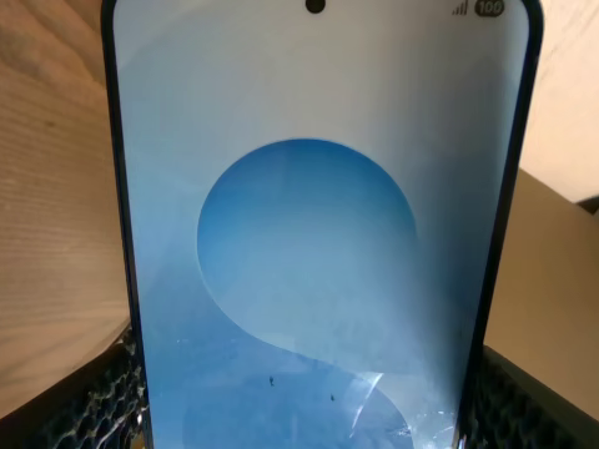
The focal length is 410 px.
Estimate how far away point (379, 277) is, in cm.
8.0
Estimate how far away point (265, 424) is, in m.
0.092
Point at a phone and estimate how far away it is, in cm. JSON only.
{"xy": [320, 117], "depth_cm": 7.2}
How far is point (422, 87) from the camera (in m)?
0.069
